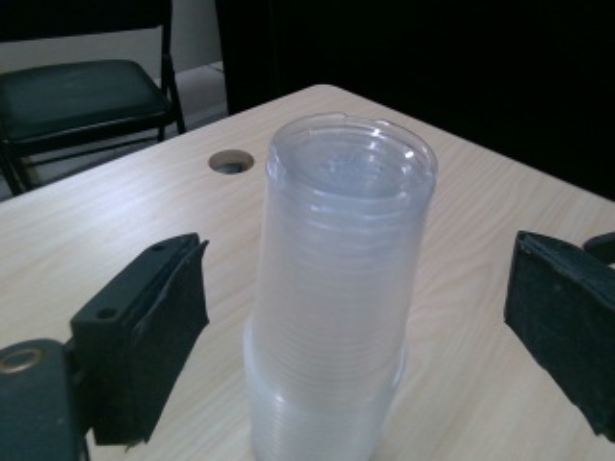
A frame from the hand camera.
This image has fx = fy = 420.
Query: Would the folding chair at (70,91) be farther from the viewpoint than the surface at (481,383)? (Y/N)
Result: Y
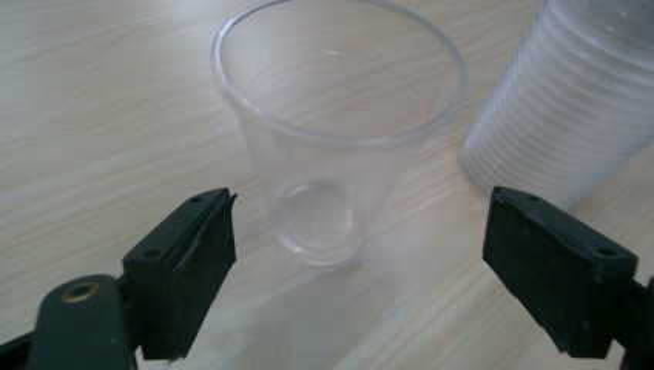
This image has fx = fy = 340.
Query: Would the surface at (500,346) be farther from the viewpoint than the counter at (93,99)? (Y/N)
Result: N
